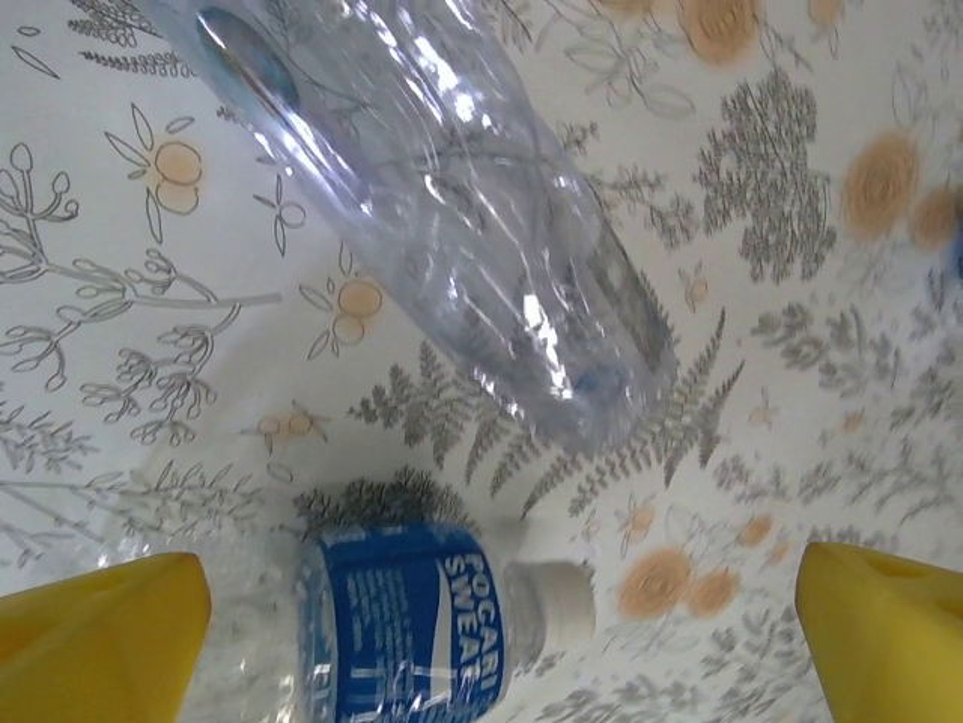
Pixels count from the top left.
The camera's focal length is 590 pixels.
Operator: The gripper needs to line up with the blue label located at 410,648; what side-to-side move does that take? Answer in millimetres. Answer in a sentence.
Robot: The lateral move that lines the hand up with the blue label located at 410,648 is 22 millimetres left.
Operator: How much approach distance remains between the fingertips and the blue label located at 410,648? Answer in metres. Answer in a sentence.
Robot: In the gripper's forward direction, the gap from the tips to the blue label located at 410,648 measures 0.035 metres.
